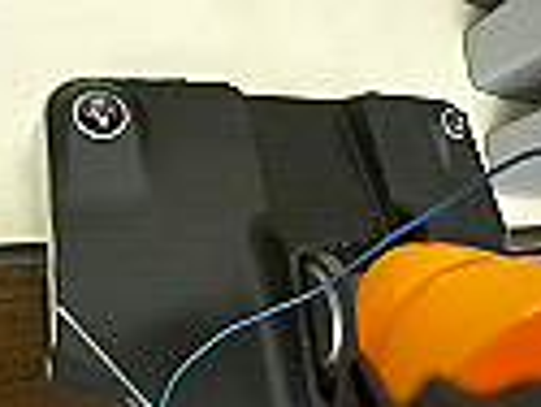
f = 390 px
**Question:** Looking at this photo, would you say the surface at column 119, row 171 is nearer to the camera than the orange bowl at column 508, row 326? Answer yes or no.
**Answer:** No.

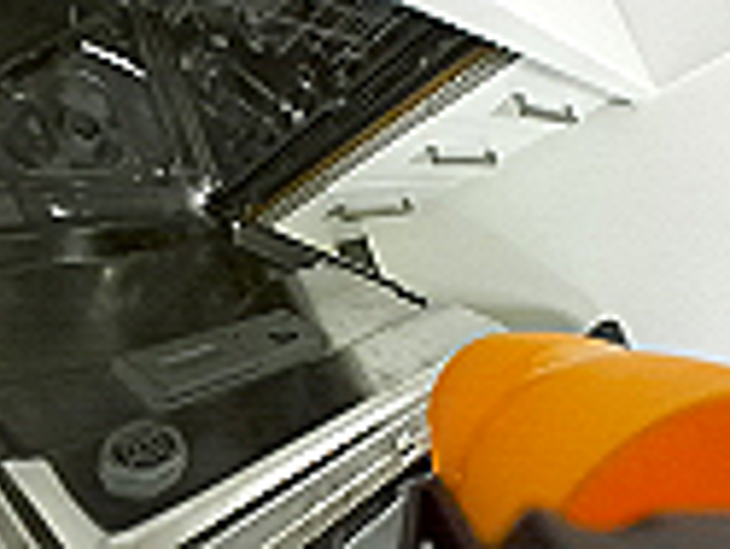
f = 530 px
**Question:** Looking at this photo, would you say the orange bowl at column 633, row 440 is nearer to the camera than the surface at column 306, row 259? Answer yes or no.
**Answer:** Yes.

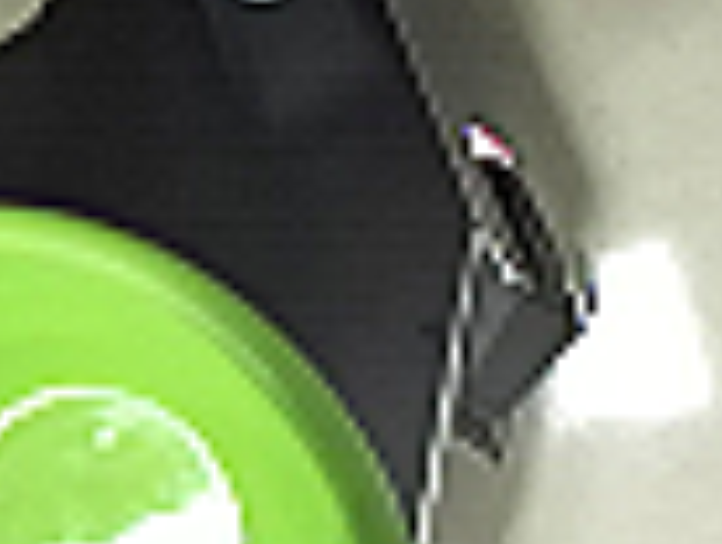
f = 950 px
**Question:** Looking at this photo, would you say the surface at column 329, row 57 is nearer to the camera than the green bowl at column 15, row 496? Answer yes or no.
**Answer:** No.

